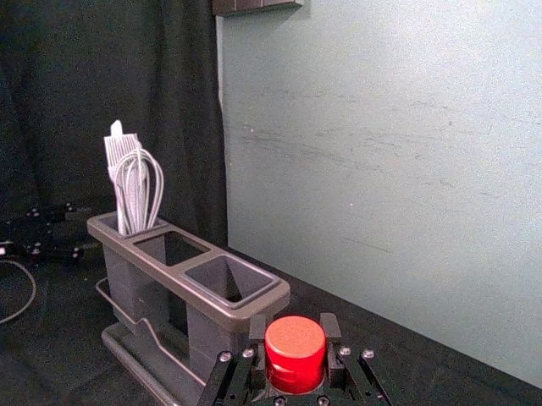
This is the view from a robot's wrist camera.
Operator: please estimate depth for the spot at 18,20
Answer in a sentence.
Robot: The z-distance from the camera to the spot at 18,20 is 687mm.
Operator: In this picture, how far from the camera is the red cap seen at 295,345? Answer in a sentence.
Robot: The red cap seen at 295,345 appears at a camera distance of 135mm.
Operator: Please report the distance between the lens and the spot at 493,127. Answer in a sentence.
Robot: The estimated depth of the spot at 493,127 from the camera is 576mm.
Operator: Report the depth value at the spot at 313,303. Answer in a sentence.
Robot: The estimated depth of the spot at 313,303 from the camera is 497mm.
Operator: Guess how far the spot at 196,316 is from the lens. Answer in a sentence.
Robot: Relative to the camera, the spot at 196,316 sits at a depth of 262mm.
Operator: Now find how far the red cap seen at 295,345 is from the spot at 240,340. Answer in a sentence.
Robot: The distance from the spot at 240,340 to the red cap seen at 295,345 is 115mm.
